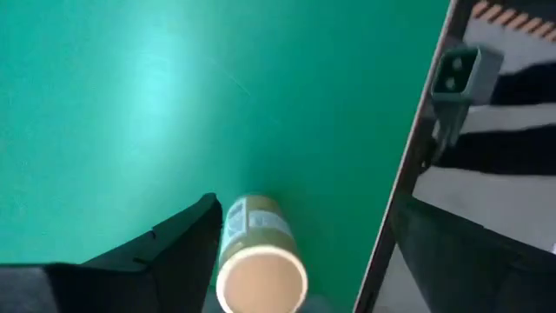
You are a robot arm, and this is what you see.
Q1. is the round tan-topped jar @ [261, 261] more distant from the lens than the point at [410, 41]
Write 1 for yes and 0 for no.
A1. 0

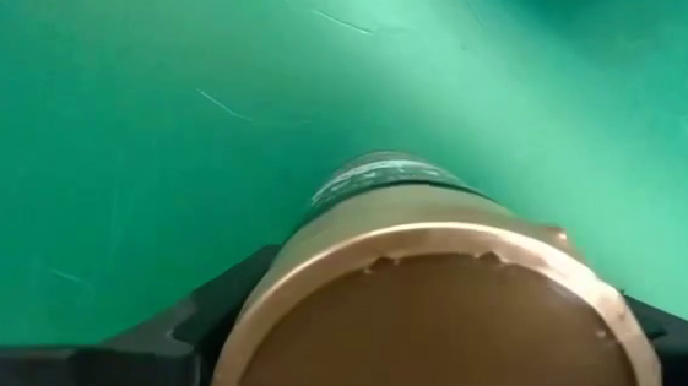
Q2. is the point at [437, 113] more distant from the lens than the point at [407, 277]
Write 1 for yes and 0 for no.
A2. 1

